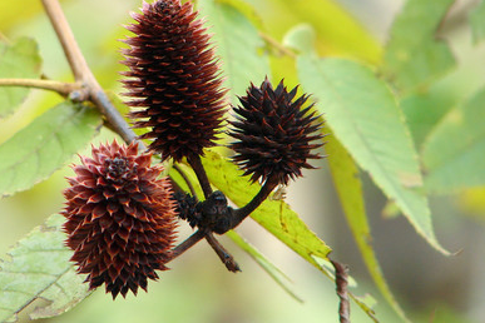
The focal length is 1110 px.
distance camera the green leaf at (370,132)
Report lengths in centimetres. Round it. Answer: 28
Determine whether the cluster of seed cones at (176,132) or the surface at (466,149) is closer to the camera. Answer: cluster of seed cones at (176,132)
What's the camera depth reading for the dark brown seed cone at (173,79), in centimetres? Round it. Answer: 24
